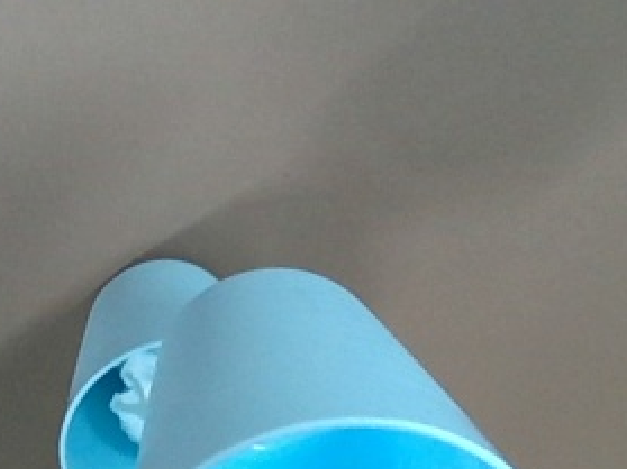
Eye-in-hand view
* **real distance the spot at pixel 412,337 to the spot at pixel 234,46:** 14 cm
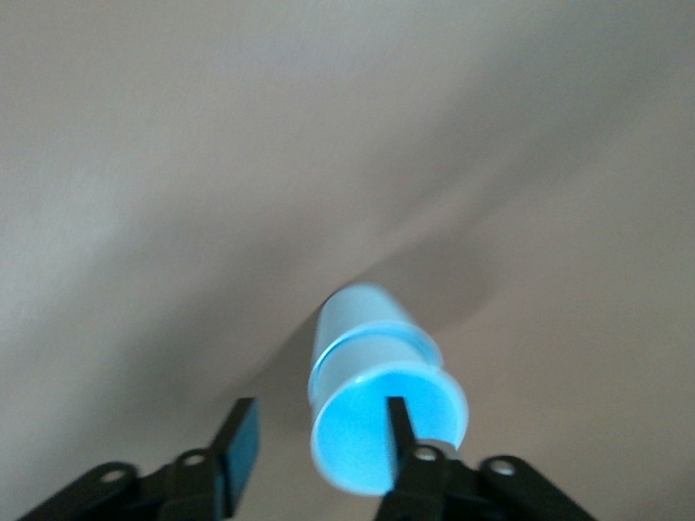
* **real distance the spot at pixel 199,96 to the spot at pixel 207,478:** 23 cm
